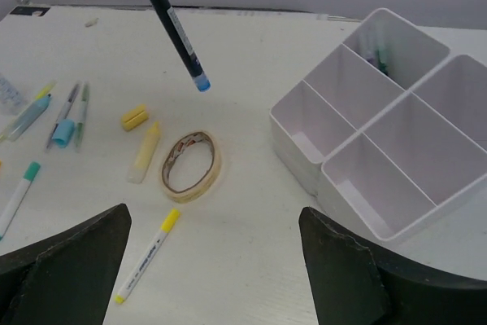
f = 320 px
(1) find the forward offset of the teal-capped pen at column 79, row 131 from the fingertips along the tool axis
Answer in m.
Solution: 0.290 m
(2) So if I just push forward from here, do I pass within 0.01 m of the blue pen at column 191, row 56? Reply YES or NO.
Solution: NO
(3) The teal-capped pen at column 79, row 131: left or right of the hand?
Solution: Left
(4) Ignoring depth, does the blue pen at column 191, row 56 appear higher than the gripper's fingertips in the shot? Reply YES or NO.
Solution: YES
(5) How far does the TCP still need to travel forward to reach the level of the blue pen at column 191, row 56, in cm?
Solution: 10.4 cm
